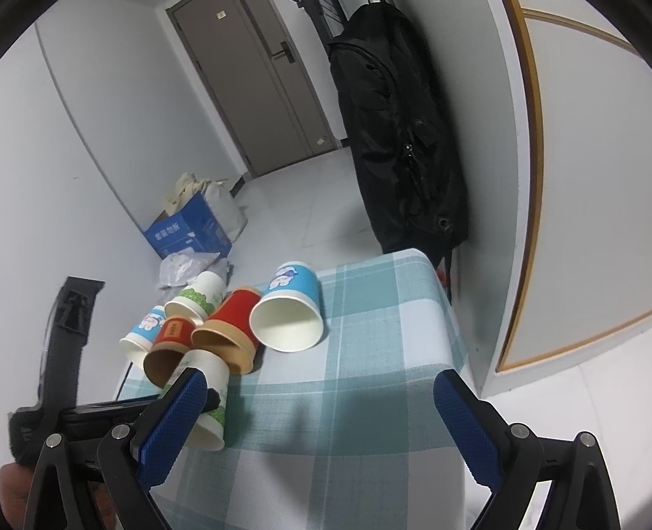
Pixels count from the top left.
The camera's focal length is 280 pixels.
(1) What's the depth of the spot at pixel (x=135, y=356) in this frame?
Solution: 32.4 centimetres
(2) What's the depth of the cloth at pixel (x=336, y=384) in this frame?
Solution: 22.8 centimetres
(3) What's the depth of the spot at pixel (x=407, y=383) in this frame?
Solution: 20.3 centimetres
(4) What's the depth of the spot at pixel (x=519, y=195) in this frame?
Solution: 21.6 centimetres
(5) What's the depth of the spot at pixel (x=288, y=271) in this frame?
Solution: 29.1 centimetres
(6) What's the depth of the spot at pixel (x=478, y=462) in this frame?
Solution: 5.9 centimetres
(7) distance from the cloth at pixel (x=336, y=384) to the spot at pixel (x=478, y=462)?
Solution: 17.9 centimetres
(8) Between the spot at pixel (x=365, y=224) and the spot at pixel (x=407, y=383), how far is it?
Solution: 105.0 centimetres
